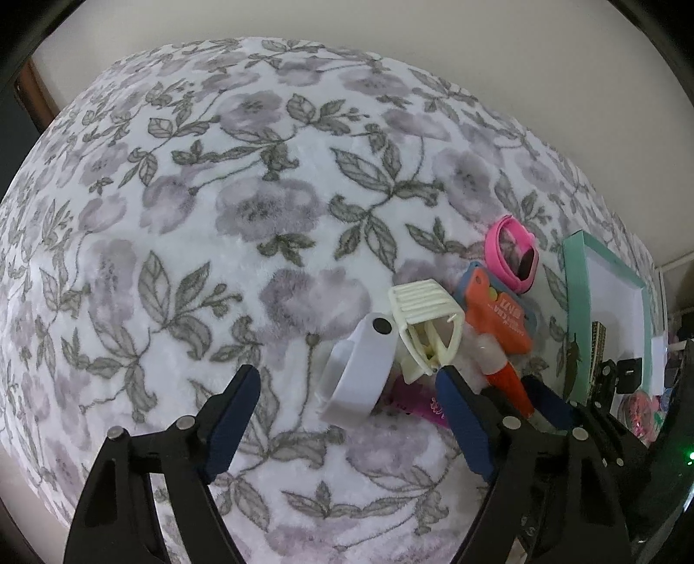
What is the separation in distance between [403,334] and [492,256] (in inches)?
4.57

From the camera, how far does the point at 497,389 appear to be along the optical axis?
0.151 metres

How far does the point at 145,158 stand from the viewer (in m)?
0.169

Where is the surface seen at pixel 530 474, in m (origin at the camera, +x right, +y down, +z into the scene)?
(0.049, 0.047, 0.047)

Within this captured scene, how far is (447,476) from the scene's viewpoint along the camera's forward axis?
147mm

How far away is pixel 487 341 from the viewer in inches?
6.08

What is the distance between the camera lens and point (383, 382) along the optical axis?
0.111 metres

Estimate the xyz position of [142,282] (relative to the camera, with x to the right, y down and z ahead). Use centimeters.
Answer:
(-14.2, -1.1, 14.7)

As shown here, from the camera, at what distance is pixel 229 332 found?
0.495 ft

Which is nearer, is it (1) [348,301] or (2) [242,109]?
(1) [348,301]

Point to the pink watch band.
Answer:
(512,256)

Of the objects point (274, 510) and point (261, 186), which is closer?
point (274, 510)

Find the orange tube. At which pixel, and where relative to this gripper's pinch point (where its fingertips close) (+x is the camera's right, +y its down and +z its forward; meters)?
(508, 373), offset (0.107, 0.015, 0.017)

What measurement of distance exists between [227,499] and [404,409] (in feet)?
0.427

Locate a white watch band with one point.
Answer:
(356, 373)

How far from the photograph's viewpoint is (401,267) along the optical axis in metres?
0.175

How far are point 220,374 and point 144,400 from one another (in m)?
0.064

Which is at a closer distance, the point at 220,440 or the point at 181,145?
the point at 220,440

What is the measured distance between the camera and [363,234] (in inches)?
6.98

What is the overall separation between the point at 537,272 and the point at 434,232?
0.110 meters

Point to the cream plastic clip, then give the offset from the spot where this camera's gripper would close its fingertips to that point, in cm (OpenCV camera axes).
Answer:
[425, 326], offset (3.8, -2.2, -0.7)
